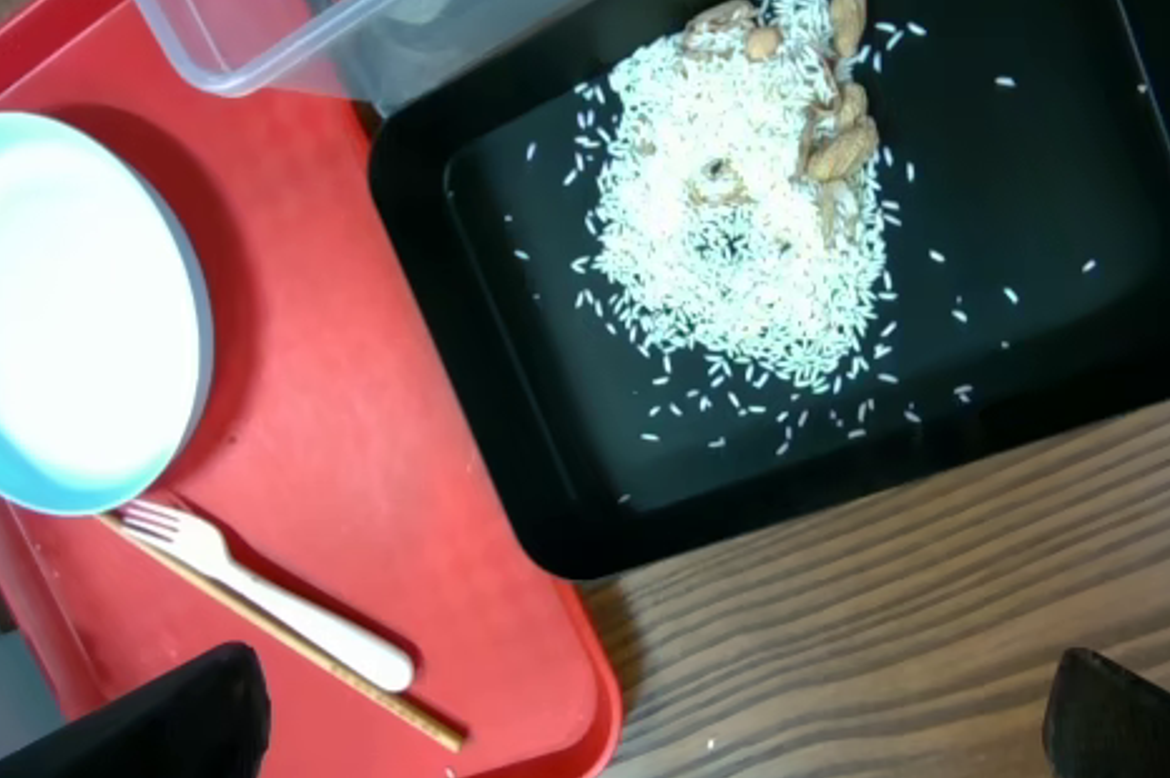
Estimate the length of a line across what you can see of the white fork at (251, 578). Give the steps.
Physical size ≈ 16.6 cm
Edge pixels: (128, 504), (414, 677)
Size in the image = √((414 - 128)² + (677 - 504)²) = 334 px
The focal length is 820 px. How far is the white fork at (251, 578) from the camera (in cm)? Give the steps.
Distance = focal length · physical size / size in the image = 820 · 16.6 / 334 = 40.8 cm
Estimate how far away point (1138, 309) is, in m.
0.28
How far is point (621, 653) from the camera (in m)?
0.35
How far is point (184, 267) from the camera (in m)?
0.34
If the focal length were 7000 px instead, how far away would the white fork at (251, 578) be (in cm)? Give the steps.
Distance = focal length · physical size / size in the image = 7000 · 16.6 / 334 = 347.9 cm
